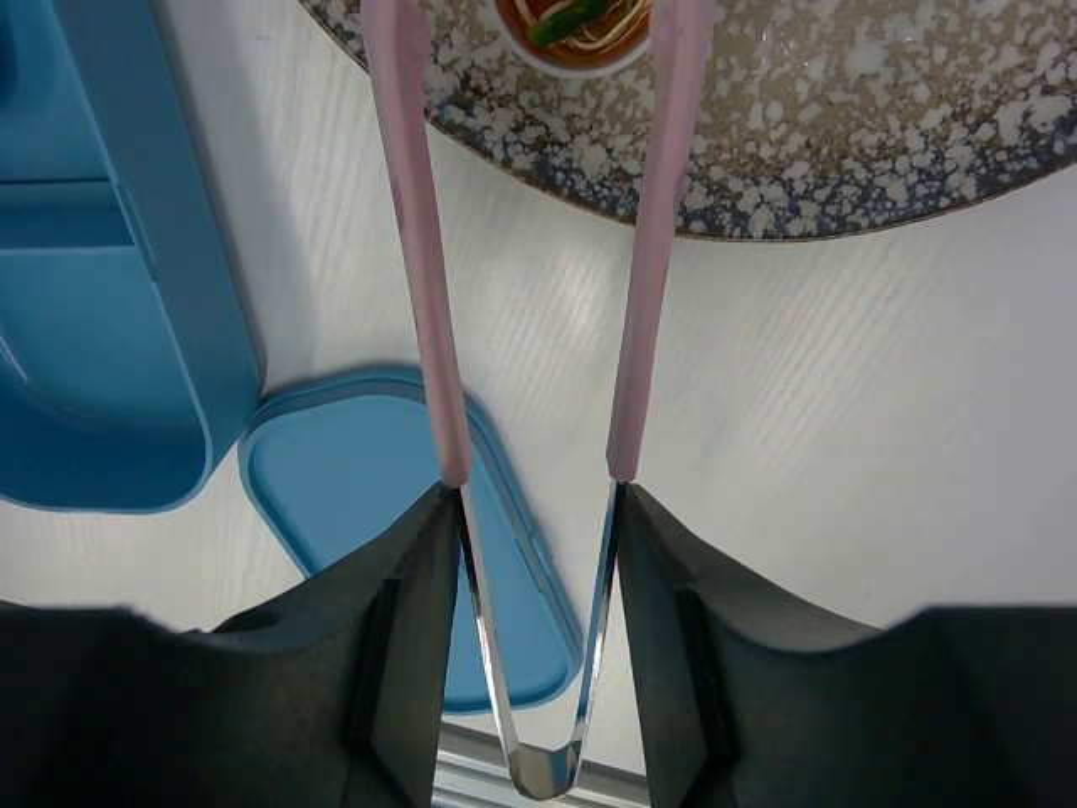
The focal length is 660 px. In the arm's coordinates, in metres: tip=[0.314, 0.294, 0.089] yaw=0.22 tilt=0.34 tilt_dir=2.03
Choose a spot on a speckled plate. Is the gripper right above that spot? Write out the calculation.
Speckled plate: pixel (854, 116)
Spot straight below the gripper: (560, 344)
Offset right in the image ~ 0.075 m
Offset up in the image ~ 0.071 m
Image right, in the arm's axes = (cos(yaw), sin(yaw)) = (cos(0.22), sin(0.22)) = (0.976, 0.218)
Image up, in the arm's axes = (-sin(yaw), cos(yaw)) = (-0.218, 0.976)
Move = offset right * image right + offset up * image up = 0.075 * (0.976, 0.218) + 0.071 * (-0.218, 0.976) = (0.058, 0.086) m
New position = tip + move = (0.314, 0.294) + (0.058, 0.086) = (0.372, 0.380) m
Length of the move = sqrt(0.058**2 + 0.086**2) = 0.104 m
Lined up (within 0.02 m)? 0.104 >= 0.02, so no
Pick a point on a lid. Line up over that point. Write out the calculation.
Lid: pixel (339, 455)
Spot straight below the gripper: (560, 344)
Offset right in the image ~ -0.080 m
Offset up in the image ~ -0.043 m
Image right, in the arm's axes = (cos(yaw), sin(yaw)) = (cos(0.22), sin(0.22)) = (0.976, 0.218)
Image up, in the arm's axes = (-sin(yaw), cos(yaw)) = (-0.218, 0.976)
Move = offset right * image right + offset up * image up = -0.080 * (0.976, 0.218) + (-0.043) * (-0.218, 0.976) = (-0.069, -0.059) m
New position = tip + move = (0.314, 0.294) + (-0.069, -0.059) = (0.245, 0.235) m
Length of the move = sqrt((-0.069)**2 + (-0.059)**2) = 0.091 m
Already lined up (within 0.02 m)? 0.091 >= 0.02, so no
